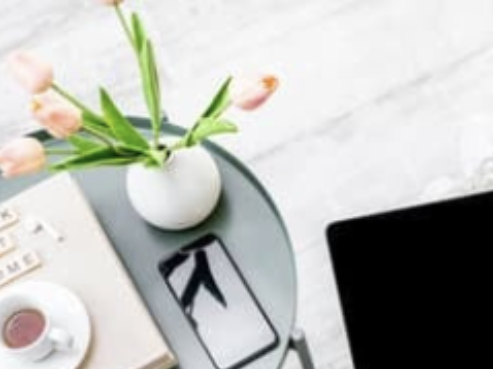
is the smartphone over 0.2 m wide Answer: No.
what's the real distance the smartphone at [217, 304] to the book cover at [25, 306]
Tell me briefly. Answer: Looks like 0.2 m.
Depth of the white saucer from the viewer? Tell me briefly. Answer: About 1.3 m from the camera.
